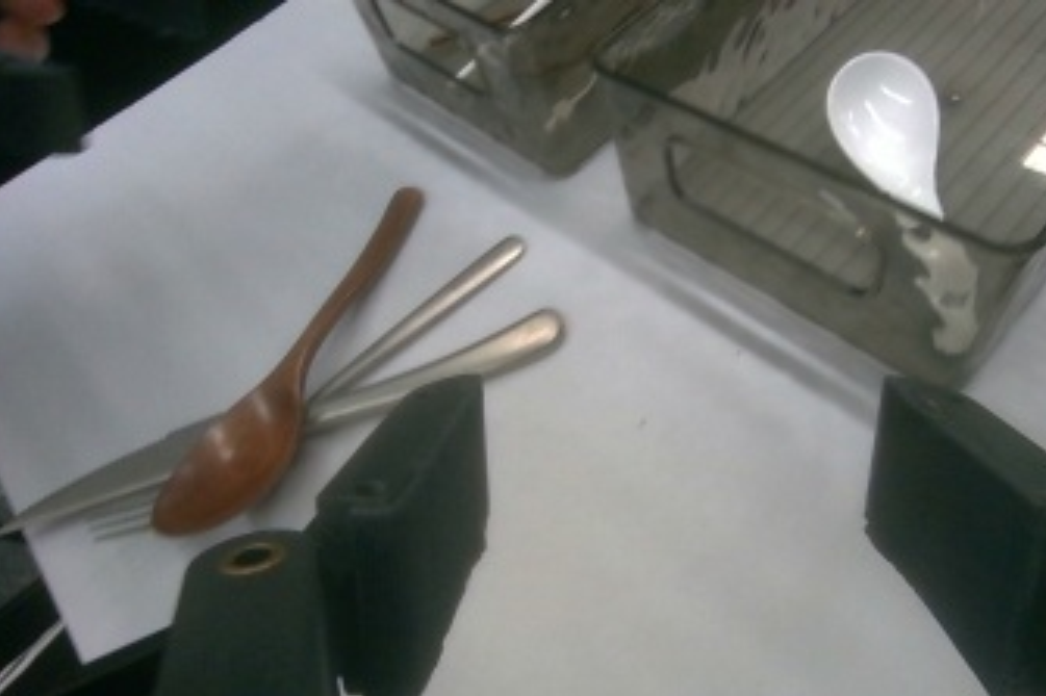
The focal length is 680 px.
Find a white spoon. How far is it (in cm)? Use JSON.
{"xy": [882, 107], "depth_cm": 27.2}
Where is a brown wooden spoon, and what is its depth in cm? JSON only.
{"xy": [235, 463], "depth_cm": 23.7}
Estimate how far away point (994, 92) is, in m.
0.289
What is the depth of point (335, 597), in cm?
6.8
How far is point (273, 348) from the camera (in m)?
0.294
